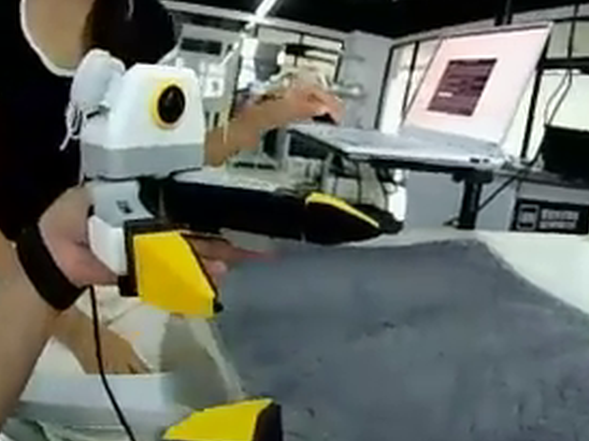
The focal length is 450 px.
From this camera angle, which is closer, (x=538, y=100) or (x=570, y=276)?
(x=570, y=276)

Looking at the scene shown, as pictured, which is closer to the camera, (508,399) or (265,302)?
(508,399)

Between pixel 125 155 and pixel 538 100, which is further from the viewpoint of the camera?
pixel 538 100

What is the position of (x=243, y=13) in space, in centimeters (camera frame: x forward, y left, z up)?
(589.2, 89.1, 278.2)

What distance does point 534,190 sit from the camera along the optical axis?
2.16 m

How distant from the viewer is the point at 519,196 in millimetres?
2139

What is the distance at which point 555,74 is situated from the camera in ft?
12.51

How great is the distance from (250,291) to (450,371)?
0.590 ft

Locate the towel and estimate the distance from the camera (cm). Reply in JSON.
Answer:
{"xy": [489, 379], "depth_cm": 24.9}

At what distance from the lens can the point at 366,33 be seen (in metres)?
5.31

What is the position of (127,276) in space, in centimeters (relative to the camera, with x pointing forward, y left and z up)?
(22.0, 8.7, -2.7)

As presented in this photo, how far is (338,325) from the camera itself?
1.081ft

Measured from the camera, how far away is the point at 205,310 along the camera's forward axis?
19.7cm

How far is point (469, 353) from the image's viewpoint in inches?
11.29

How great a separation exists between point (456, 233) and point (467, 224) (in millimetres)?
138

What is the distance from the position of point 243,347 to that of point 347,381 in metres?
0.07

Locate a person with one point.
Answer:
(59, 132)

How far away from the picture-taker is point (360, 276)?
17.35 inches

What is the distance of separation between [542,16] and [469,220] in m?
4.46

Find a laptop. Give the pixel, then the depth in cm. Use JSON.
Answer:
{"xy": [456, 82], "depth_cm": 78.2}
